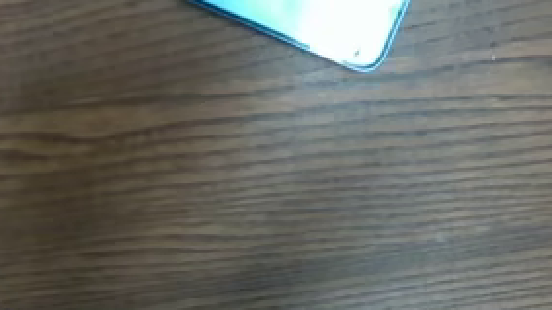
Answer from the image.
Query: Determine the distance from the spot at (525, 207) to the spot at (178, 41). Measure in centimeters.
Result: 15.0cm
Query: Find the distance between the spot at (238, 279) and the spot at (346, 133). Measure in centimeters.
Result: 7.0cm
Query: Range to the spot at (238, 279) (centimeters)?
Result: 25.0cm
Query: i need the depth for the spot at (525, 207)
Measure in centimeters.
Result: 24.9cm
